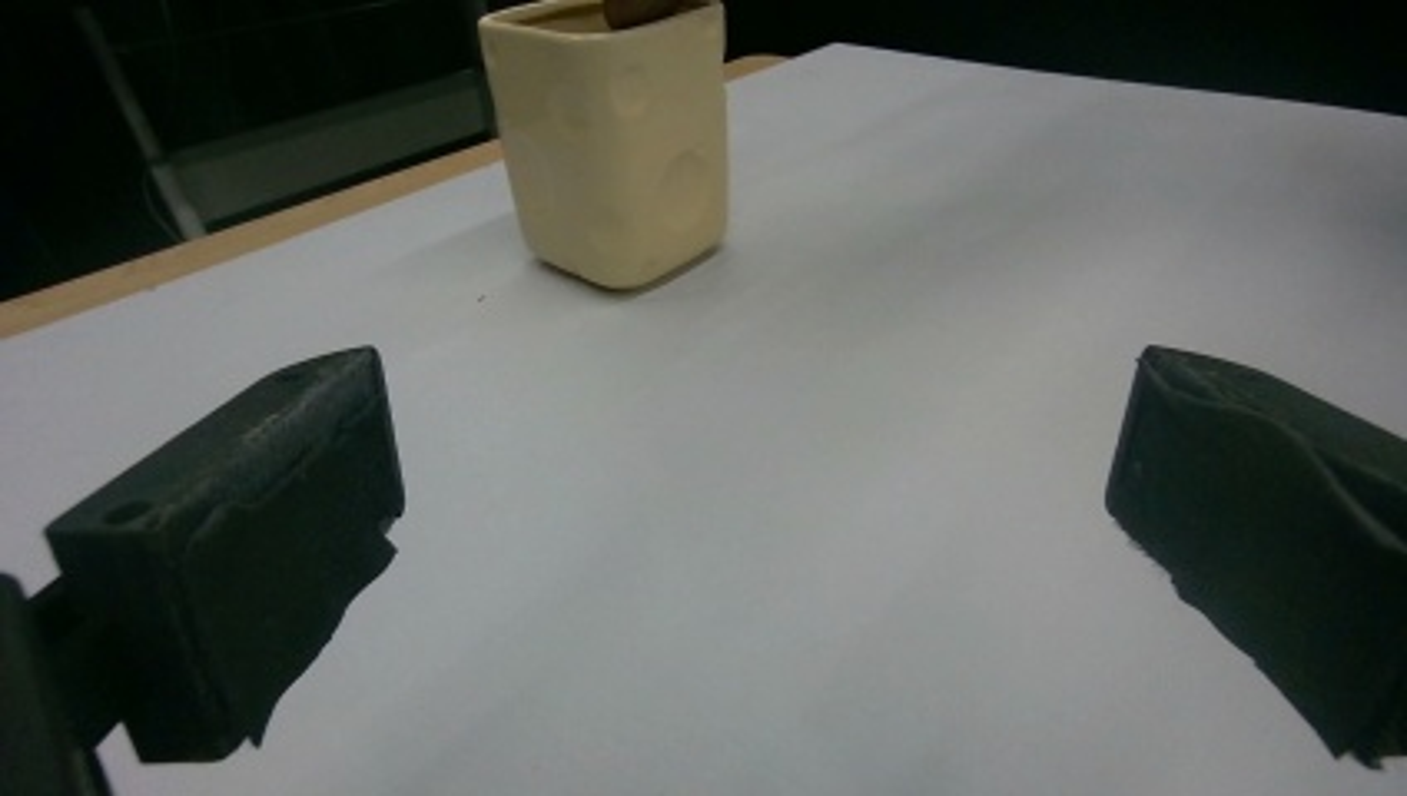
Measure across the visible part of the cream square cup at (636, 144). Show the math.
Real span ≈ 9.7 cm
Opposite edges: (502, 144), (725, 144)
Span in pixels = 725 − 502 = 223 px
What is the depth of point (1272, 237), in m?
0.355
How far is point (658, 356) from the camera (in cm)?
29.2
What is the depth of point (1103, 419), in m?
0.252
